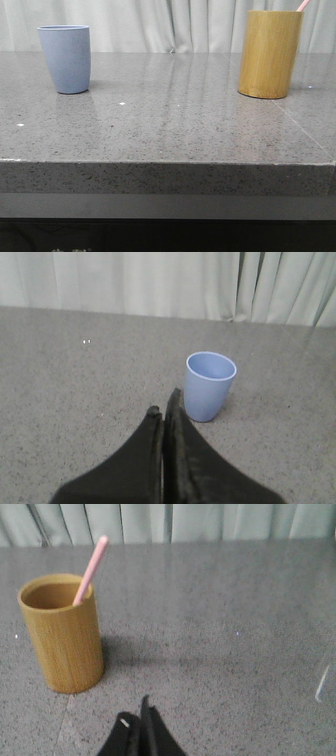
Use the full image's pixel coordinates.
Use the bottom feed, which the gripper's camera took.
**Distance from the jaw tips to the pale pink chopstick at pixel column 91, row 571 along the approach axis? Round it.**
~22 centimetres.

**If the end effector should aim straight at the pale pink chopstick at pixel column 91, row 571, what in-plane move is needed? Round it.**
4 centimetres left, then 3 centimetres up.

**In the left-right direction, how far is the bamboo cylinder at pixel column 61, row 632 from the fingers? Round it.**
8 centimetres left.

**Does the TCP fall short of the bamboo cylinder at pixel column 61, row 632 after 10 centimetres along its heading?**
Yep.

